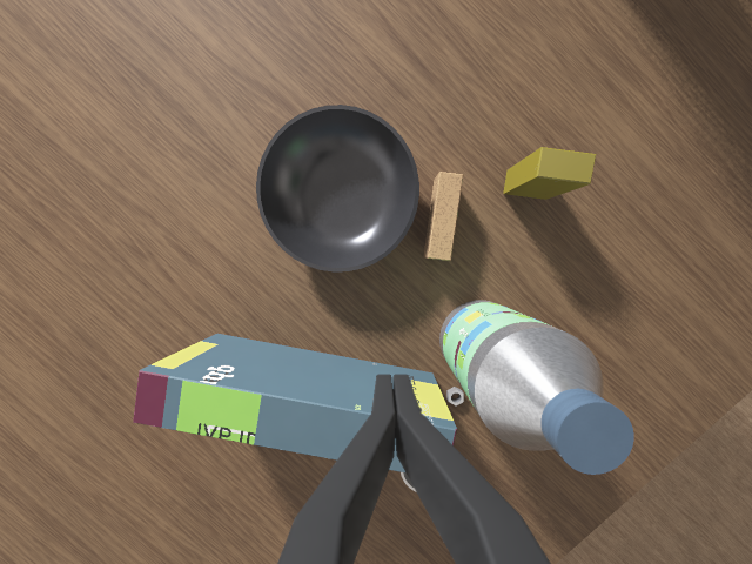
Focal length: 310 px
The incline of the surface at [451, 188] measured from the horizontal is 0 deg.
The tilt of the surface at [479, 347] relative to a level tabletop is 90 deg.
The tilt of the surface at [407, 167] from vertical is 31 deg.
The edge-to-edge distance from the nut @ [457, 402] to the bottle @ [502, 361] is 1.2 centimetres.
